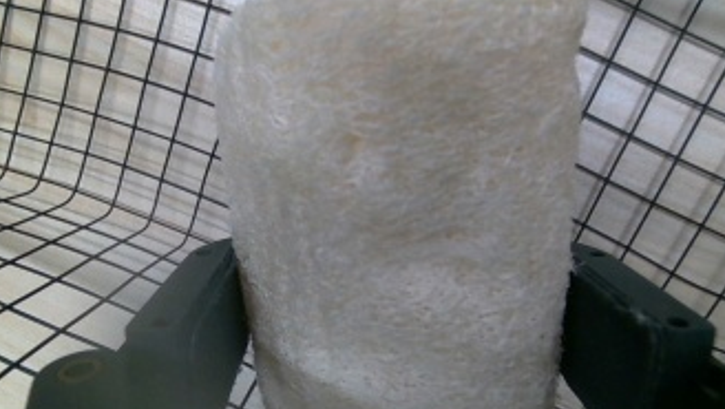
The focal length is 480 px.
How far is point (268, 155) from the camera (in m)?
0.068
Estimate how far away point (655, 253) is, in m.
0.127
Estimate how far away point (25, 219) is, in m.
0.162
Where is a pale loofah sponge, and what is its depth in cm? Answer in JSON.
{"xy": [398, 91], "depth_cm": 6.0}
